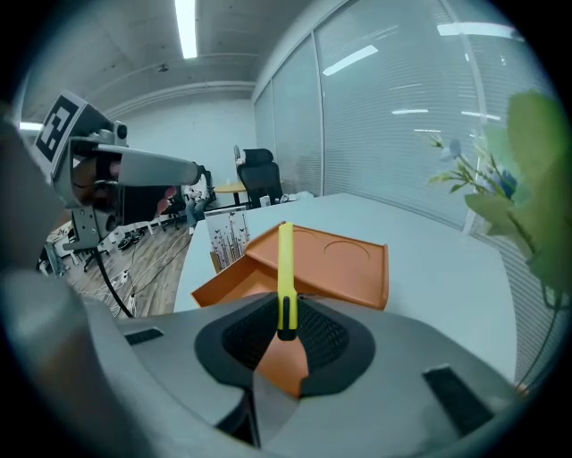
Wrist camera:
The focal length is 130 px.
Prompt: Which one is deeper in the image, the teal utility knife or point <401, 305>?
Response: Not in the image

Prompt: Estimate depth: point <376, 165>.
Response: 0.72 m

